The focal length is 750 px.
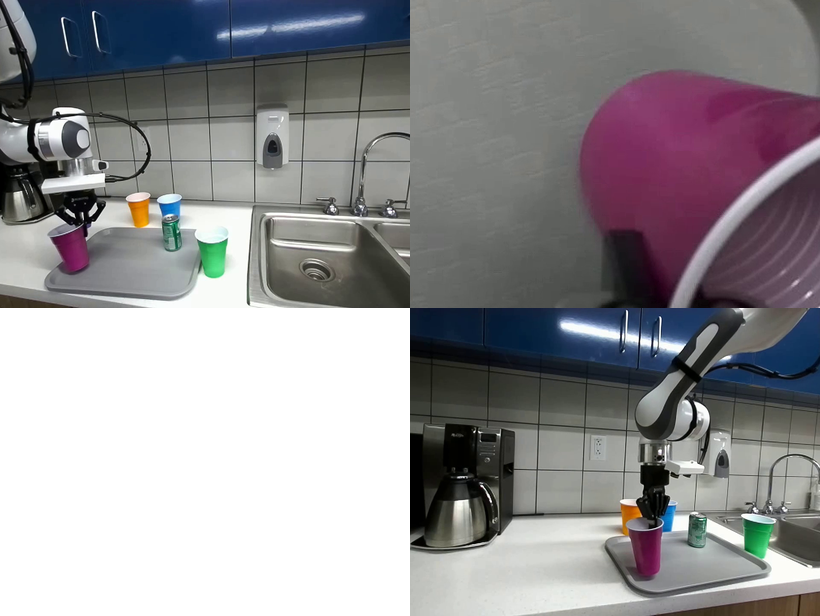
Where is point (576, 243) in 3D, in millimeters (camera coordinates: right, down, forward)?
(-14, 32, 272)

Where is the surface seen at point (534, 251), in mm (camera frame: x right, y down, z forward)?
(-29, 35, 269)

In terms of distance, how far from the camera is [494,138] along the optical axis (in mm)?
258

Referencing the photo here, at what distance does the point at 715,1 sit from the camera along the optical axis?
0.861 feet

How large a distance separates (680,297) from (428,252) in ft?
0.488

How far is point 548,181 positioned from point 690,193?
0.392 feet

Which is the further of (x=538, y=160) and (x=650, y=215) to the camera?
(x=538, y=160)

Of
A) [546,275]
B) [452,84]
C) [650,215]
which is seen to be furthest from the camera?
[546,275]

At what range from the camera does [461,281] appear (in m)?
0.267

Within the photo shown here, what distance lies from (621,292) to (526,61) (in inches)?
5.19

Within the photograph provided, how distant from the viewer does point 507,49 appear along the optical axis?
25.2 centimetres

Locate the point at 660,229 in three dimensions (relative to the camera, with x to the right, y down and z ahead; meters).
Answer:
(0.009, 0.015, 0.157)

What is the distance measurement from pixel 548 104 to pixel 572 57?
0.017 metres

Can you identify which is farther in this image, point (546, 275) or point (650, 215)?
point (546, 275)

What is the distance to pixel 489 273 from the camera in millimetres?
268

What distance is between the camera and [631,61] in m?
0.261

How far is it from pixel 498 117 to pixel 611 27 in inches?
1.90

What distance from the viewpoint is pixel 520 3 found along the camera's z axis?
0.819ft

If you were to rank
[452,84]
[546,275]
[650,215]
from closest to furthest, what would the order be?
[650,215] → [452,84] → [546,275]

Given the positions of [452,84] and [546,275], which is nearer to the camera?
[452,84]

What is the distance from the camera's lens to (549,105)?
25.9 cm

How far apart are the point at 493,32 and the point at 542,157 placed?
0.046 m

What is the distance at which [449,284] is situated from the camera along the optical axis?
0.266m
